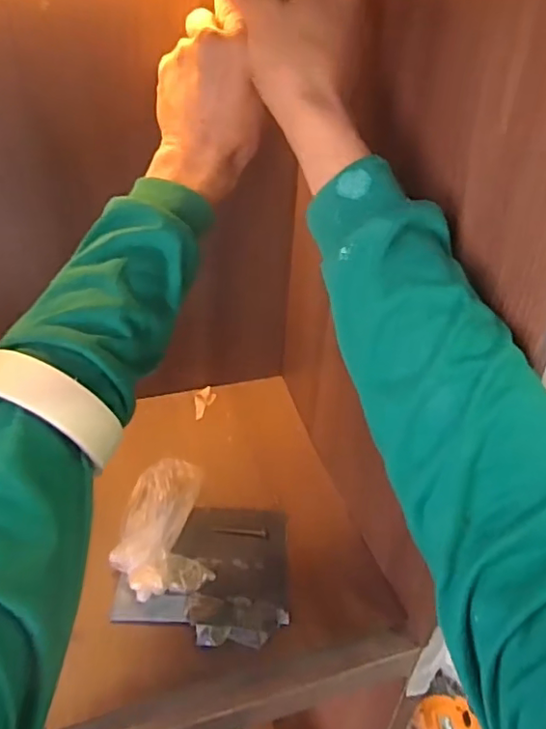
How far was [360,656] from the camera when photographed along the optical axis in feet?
1.425

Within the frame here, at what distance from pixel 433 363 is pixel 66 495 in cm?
19.6

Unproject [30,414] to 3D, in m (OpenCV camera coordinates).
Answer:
(-0.125, 0.026, 0.297)

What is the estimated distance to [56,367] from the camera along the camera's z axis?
1.020 feet

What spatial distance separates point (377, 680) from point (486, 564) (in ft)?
0.767

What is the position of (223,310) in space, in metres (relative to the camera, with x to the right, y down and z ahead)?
(-0.051, -0.056, 0.594)

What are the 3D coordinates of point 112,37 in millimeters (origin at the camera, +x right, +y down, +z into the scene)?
(-120, -245, 428)

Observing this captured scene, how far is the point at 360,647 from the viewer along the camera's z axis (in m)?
0.440

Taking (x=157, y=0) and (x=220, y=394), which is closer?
(x=157, y=0)

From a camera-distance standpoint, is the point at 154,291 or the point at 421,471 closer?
the point at 421,471

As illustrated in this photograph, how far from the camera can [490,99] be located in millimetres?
284

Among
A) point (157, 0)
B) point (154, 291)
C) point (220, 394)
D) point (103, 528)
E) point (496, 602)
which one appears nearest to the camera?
point (496, 602)

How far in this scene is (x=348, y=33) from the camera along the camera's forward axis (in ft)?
1.036

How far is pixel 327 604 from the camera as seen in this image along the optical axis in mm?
468

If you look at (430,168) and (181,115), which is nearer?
(430,168)

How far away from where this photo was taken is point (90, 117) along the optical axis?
45.6cm

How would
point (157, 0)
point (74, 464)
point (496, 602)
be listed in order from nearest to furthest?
point (496, 602) → point (74, 464) → point (157, 0)

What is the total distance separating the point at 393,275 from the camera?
282mm

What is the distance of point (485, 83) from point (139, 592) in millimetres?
410

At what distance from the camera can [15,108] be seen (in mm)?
440

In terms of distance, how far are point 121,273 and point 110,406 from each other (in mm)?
82

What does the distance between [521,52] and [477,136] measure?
42 millimetres

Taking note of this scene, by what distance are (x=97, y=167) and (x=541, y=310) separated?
0.366 m
